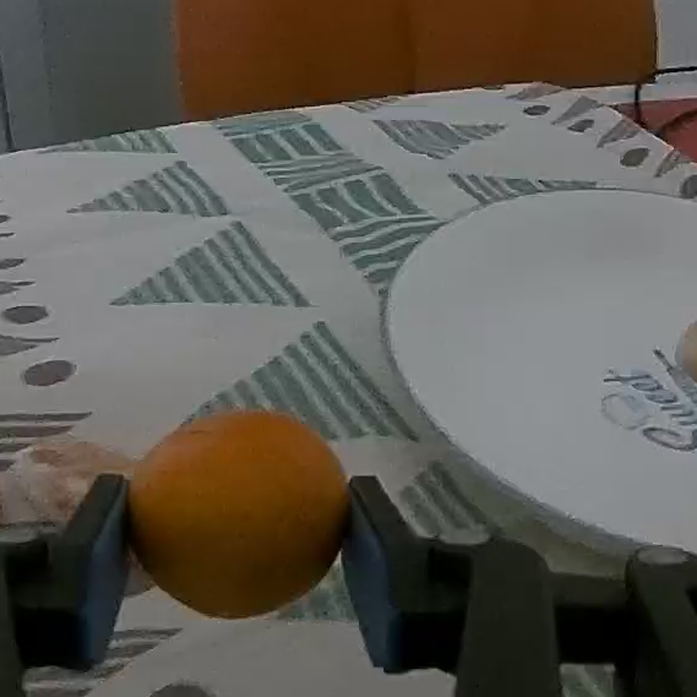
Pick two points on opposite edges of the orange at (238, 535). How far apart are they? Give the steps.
Physical size: about 3.2 cm
Endpoints: (238, 412), (238, 616)
Apparent size = 616 - 412 = 204 px
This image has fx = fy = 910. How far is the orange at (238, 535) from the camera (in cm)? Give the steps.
Depth = focal length * physical size / apparent size = 910 * 3.2 / 204 = 14.3 cm
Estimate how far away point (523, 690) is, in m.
0.070
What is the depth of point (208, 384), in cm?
32.4
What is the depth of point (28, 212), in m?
0.443
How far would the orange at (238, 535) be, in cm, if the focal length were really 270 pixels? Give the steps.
Depth = focal length * physical size / apparent size = 270 * 3.2 / 204 = 4.2 cm
